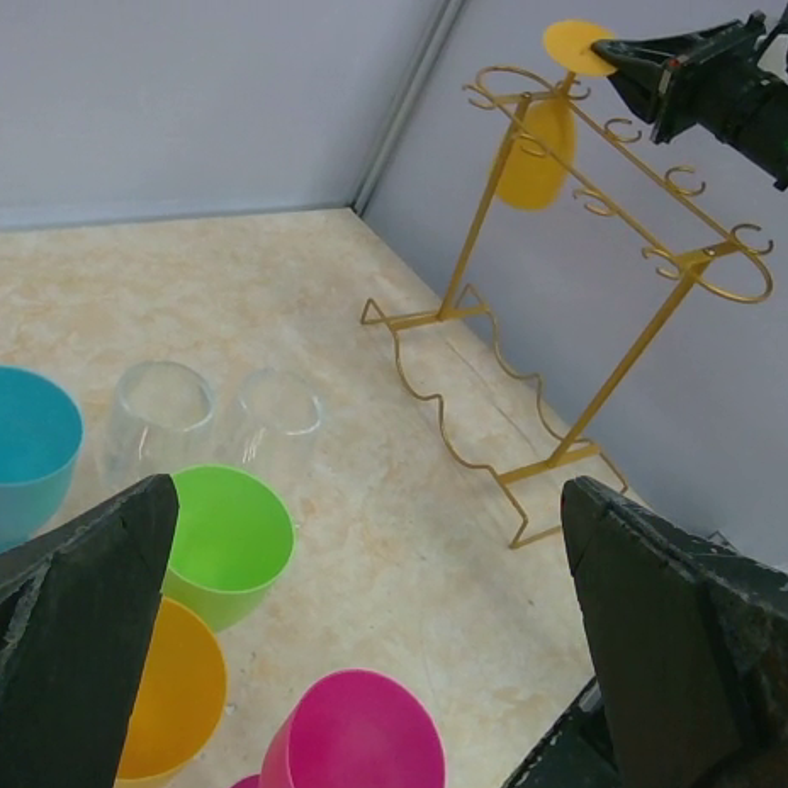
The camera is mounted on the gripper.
(1) Relative to the blue cup at (0, 430), how far left/right, up/down and forward/back is the green cup at (233, 540), using the camera's directions? Give it in millimetres. A rough figure will do. Positive means left and up and forward.
Solution: [-138, -70, +19]
(2) If the green cup at (233, 540) were slid to the pink cup at (359, 749), which way would it move in the image, down or up?
Solution: down
(3) quick one: does the pink cup at (359, 749) move right or left to get to the green cup at (233, 540)?
Solution: left
